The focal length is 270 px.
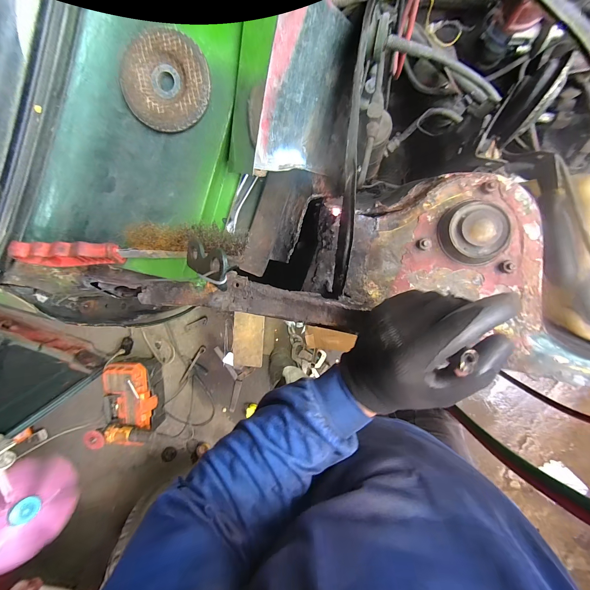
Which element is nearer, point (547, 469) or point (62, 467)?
point (62, 467)

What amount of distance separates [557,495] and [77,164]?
2.153ft

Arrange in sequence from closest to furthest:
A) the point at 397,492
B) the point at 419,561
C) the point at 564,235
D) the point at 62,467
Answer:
the point at 419,561 < the point at 397,492 < the point at 564,235 < the point at 62,467

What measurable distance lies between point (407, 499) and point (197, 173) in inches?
14.96

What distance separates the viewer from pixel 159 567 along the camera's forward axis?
0.205m

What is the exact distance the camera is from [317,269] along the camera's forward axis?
0.383 meters

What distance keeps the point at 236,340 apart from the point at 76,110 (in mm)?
925

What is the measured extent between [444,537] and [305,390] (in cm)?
16.3

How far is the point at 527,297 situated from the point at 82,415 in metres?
2.030

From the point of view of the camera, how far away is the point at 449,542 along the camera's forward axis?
218mm

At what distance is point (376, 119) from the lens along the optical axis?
399mm

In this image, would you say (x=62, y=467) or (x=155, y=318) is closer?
(x=155, y=318)

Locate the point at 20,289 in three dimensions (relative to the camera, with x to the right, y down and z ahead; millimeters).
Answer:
(-345, -6, 338)

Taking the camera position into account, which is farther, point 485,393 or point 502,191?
point 485,393

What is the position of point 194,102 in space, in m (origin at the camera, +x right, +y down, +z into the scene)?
(-0.094, -0.180, 0.251)

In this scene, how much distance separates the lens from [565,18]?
0.262 metres

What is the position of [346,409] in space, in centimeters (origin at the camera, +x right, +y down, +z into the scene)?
(5.1, 11.3, 26.5)

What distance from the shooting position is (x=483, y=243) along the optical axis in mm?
308

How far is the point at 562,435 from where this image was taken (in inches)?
49.75

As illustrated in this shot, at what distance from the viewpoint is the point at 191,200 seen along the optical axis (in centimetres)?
27.9

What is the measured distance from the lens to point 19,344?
1331 millimetres

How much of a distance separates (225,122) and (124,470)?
76.99 inches

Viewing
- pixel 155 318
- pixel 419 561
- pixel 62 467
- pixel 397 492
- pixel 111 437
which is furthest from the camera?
pixel 111 437
